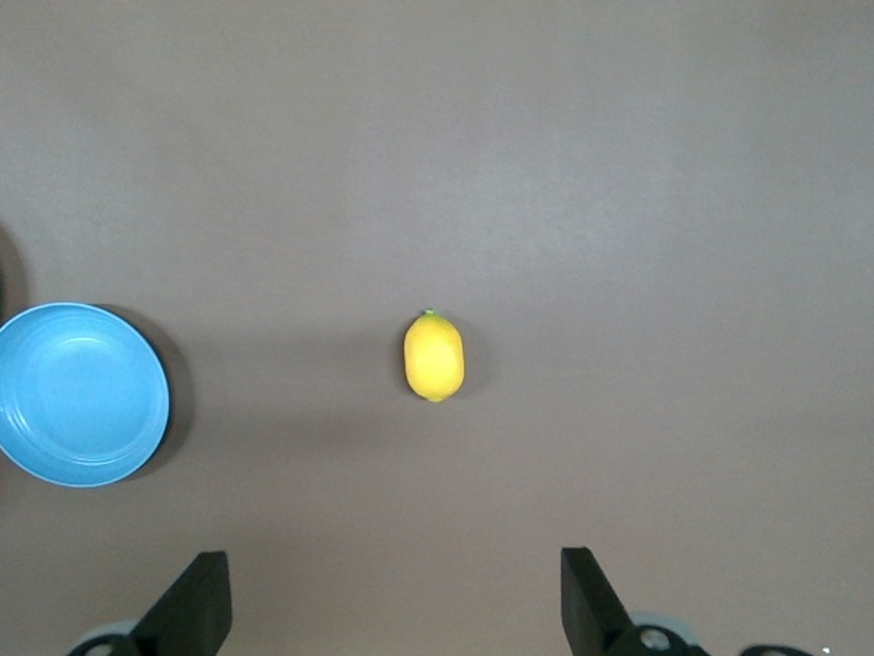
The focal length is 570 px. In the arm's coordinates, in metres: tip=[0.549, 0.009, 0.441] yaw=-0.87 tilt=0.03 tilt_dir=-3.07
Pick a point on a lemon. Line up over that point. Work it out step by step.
Lemon: at (435, 367)
Going straight down, the gripper lands at: (425, 358)
Error right in the image ≈ 0.010 m
Error up in the image ≈ -0.008 m
Image right, in the arm's axes = (cos(yaw), sin(yaw)) = (cos(-0.87), sin(-0.87)) = (0.645, -0.764)
Image up, in the arm's axes = (-sin(yaw), cos(yaw)) = (0.764, 0.645)
Move = error right × image right + error up × image up = 0.010 × (0.645, -0.764) + (-0.008) × (0.764, 0.645) = (0.000, -0.013) m
Goal = tip + move = (0.549, 0.009) + (0.000, -0.013) = (0.549, -0.004) m
Length of the move = √(0.000² + (-0.013)²) = 0.013 m
Lined up before moving (within 0.02 m)? 0.013 < 0.02, so yes
